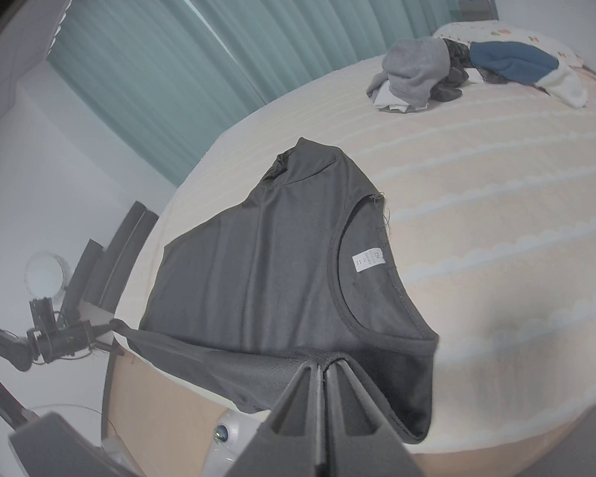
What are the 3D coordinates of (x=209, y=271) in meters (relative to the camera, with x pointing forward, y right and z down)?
(0.355, -0.168, 0.060)

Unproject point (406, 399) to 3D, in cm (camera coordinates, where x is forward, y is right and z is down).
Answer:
(10.3, 7.9, 11.9)

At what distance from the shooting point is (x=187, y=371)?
229 mm

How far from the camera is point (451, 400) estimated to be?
91mm

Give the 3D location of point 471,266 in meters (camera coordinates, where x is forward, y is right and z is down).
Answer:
(0.138, 0.159, 0.022)

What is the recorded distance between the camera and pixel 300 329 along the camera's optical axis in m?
0.19

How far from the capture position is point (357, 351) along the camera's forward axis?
0.15 m

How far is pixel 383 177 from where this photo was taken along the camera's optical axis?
258mm

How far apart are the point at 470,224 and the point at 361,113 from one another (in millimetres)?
387

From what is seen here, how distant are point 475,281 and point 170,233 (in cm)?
82.0

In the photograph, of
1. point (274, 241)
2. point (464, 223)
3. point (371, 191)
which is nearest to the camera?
point (464, 223)

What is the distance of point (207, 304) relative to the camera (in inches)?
11.90

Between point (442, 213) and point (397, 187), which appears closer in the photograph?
point (442, 213)

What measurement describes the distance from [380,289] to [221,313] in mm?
227

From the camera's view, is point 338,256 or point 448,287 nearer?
point 448,287

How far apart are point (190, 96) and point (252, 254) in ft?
6.08

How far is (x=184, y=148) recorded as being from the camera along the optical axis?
187.0 centimetres

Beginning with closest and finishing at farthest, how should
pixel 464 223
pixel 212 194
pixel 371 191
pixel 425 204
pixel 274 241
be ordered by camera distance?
pixel 464 223
pixel 425 204
pixel 371 191
pixel 274 241
pixel 212 194

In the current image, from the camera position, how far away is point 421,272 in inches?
6.44

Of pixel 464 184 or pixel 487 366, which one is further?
pixel 464 184

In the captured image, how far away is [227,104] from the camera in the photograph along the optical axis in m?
1.44

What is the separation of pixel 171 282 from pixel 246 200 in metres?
0.27

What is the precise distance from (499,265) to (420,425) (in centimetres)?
15.3
